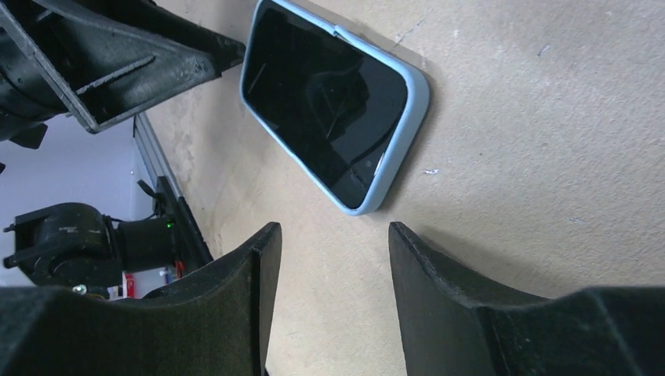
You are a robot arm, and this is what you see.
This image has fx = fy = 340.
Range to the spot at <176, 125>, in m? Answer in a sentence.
The depth of the spot at <176, 125> is 0.427 m.
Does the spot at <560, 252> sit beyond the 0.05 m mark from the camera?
yes
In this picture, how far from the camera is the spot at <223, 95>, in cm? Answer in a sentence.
The spot at <223, 95> lies at roughly 30.6 cm from the camera.
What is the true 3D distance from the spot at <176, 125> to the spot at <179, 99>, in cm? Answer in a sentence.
The estimated distance from the spot at <179, 99> to the spot at <176, 125> is 3.7 cm.
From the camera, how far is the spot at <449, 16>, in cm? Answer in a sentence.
In camera coordinates, the spot at <449, 16> has a depth of 13.3 cm.
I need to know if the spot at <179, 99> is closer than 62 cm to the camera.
yes
